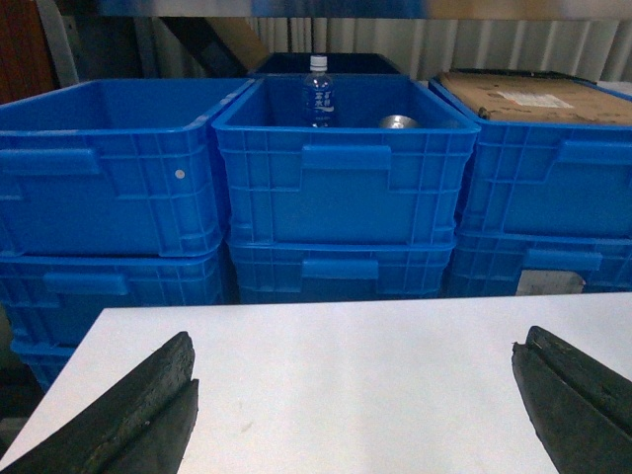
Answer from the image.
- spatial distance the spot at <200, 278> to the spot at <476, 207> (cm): 38.1
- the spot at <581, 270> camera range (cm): 58.3
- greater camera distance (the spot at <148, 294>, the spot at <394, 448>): spot at <148, 294>
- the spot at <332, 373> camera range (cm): 41.5
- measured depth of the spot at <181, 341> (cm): 9.3
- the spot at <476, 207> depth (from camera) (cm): 55.2
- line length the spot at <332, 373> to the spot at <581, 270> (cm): 41.6
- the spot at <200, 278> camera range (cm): 51.0
